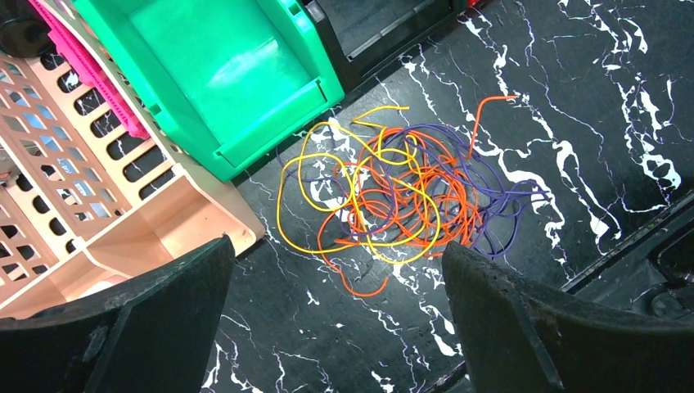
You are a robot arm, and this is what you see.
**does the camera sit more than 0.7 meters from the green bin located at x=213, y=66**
No

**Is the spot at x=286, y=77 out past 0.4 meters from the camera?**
No

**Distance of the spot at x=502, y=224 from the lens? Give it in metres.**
0.318

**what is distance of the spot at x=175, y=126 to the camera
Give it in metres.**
0.232

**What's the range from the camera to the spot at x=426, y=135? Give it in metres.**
0.304

